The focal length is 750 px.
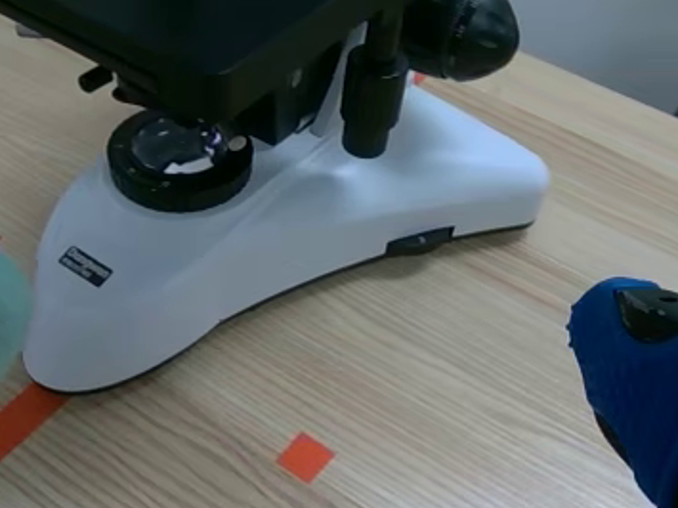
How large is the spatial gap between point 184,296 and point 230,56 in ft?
0.456

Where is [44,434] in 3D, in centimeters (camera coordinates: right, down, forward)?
(-13.1, 8.1, 33.2)

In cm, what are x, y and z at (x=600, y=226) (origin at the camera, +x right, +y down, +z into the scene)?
(16.4, -1.7, 46.6)

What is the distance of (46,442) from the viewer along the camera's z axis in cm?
32.9

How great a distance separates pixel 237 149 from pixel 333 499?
16.3 centimetres

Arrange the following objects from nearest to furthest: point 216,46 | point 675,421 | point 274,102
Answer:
point 675,421 < point 216,46 < point 274,102

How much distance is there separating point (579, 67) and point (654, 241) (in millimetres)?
1125

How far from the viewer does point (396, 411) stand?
14.15 inches

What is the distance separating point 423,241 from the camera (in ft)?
1.344

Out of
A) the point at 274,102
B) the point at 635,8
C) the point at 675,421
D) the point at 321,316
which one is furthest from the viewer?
the point at 635,8

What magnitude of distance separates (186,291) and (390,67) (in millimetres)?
131

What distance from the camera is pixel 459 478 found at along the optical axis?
1.110ft

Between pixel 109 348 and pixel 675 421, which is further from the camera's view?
pixel 109 348

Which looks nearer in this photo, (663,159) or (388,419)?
(388,419)

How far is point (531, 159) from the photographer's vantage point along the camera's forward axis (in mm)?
434

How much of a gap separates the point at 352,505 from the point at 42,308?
0.160 m

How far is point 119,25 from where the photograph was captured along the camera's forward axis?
0.737 feet

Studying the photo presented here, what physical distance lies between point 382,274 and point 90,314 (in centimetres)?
16.5

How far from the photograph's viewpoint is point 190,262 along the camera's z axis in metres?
0.327

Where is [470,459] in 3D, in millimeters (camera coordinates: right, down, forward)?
(62, 97, 346)

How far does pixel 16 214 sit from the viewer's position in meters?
0.420

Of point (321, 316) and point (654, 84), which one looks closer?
point (321, 316)

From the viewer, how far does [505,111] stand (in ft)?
1.770
